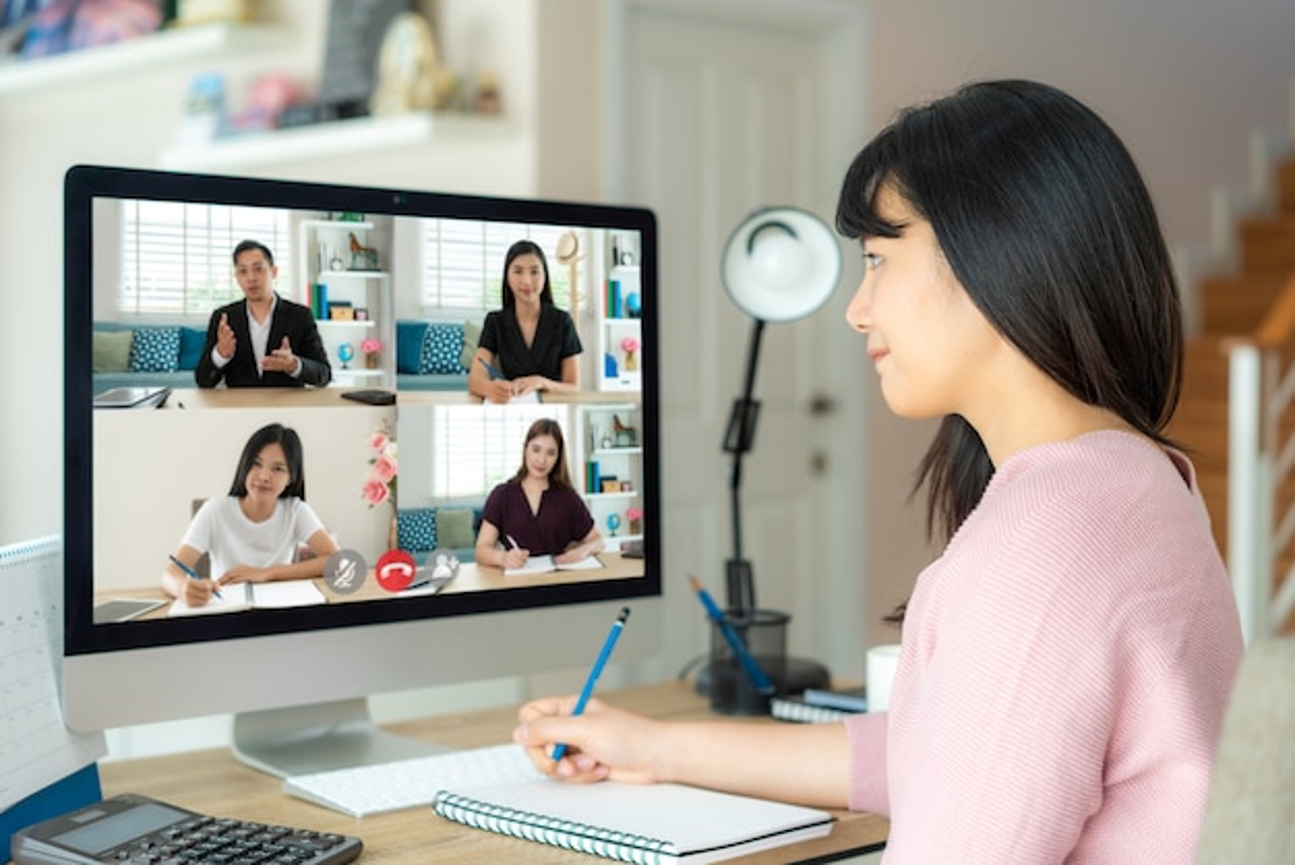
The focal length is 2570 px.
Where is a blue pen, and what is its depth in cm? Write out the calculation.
Position in the image: (594, 675)
Opposite edges: (553, 760), (627, 607)
Size in the image = √((627 - 553)² + (760 - 607)²) = 170 px
Real size ≈ 14.9 cm
Depth = focal length · real size / size in the image = 2570 · 14.9 / 170 = 225.3 cm
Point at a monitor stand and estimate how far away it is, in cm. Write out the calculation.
Position in the image: (319, 739)
Opposite edges: (232, 737), (445, 748)
Size in the image = √((445 - 232)² + (748 - 737)²) = 213 px
Real size ≈ 19.6 cm
Depth = focal length · real size / size in the image = 2570 · 19.6 / 213 = 236.5 cm
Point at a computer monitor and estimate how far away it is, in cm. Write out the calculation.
Position in the image: (429, 431)
Opposite edges: (65, 514), (656, 377)
Size in the image = √((656 - 65)² + (514 - 377)²) = 607 px
Real size ≈ 52.6 cm
Depth = focal length · real size / size in the image = 2570 · 52.6 / 607 = 222.7 cm
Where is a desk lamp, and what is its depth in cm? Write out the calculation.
Position in the image: (778, 294)
Opposite edges: (778, 207), (778, 688)
Size in the image = 688 - 207 = 481 px
Real size ≈ 51.1 cm
Depth = focal length · real size / size in the image = 2570 · 51.1 / 481 = 273.0 cm
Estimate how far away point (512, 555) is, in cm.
232.2
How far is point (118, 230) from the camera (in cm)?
212.1
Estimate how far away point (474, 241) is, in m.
2.290
